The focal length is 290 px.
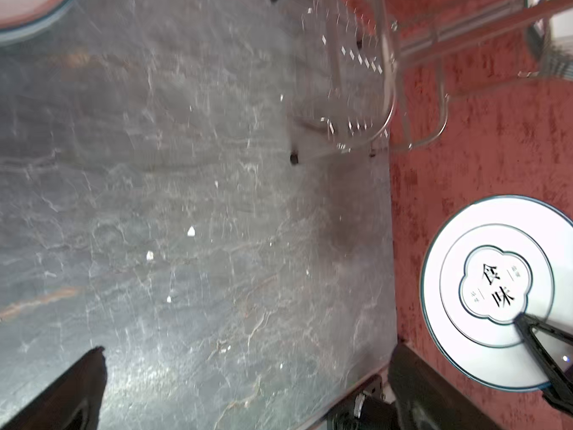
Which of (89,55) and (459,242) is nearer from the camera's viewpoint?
(89,55)

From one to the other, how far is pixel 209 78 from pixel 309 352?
1.241 feet

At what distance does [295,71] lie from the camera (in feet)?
1.49

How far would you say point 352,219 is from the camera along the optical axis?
0.58 m

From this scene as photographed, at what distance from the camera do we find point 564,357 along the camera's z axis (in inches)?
14.45

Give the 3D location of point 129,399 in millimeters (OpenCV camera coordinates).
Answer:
(-131, 142, 228)

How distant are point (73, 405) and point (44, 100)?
0.21 metres

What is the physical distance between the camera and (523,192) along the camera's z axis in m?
0.69

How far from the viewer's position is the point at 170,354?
260 millimetres

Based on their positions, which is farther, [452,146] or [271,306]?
[452,146]

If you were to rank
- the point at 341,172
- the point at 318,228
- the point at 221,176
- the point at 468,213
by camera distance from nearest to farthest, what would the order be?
the point at 221,176 < the point at 468,213 < the point at 318,228 < the point at 341,172

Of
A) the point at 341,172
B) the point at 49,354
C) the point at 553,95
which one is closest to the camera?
the point at 49,354

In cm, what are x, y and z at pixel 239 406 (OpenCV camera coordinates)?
(-5.5, 19.9, 32.6)

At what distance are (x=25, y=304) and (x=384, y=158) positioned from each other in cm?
74.0

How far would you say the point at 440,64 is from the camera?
1.944 ft

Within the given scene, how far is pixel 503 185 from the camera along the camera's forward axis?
0.71 metres

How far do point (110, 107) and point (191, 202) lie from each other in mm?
109

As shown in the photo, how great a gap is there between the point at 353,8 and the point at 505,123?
0.42 m

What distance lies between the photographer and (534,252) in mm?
377

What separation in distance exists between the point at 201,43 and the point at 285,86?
157 mm

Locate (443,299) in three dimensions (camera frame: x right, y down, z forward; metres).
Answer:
(0.178, 0.090, 0.367)

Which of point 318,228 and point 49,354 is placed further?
point 318,228

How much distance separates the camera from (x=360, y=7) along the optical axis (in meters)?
0.67
